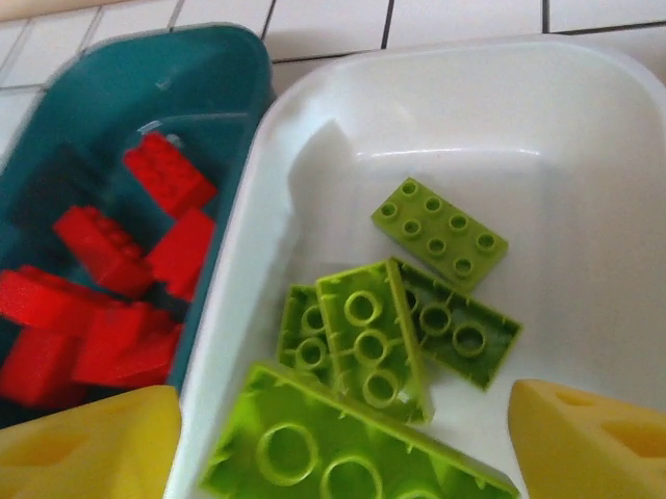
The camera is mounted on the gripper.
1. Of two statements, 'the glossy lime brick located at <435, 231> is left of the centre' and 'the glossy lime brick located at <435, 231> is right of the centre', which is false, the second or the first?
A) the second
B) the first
B)
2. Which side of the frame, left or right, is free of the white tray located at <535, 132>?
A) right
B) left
B)
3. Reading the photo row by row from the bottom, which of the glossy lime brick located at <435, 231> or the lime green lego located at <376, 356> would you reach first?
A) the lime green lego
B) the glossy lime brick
A)
